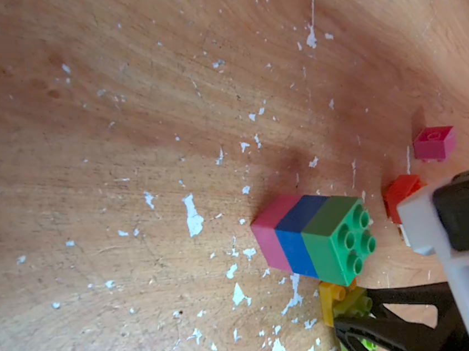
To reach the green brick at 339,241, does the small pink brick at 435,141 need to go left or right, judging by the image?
Left.

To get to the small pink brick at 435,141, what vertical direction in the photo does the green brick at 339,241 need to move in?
Up.

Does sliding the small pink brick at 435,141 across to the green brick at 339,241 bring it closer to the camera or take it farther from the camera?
Closer.

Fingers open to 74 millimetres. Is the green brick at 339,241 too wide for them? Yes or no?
No.

